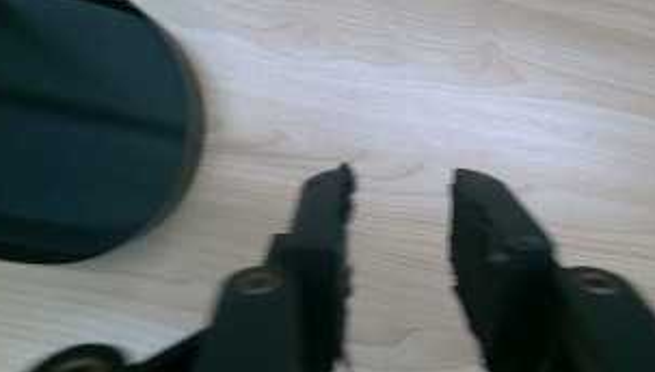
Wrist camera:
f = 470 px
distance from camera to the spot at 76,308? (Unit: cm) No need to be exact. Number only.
28
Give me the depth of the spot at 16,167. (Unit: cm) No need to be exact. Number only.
28
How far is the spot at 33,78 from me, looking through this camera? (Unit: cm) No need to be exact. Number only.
28
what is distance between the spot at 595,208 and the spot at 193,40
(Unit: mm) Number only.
256
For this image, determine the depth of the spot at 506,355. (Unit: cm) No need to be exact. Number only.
8
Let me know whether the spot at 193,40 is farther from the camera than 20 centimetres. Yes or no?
yes
